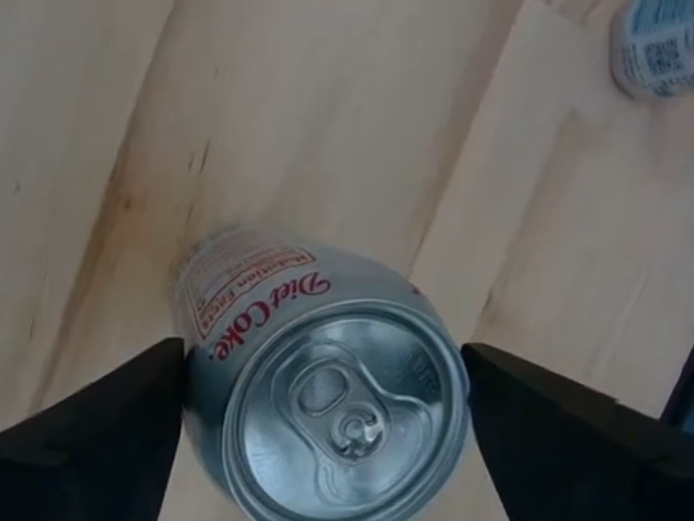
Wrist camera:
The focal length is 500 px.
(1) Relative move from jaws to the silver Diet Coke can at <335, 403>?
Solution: 0.1 cm left / 0.4 cm down / 0.8 cm back.
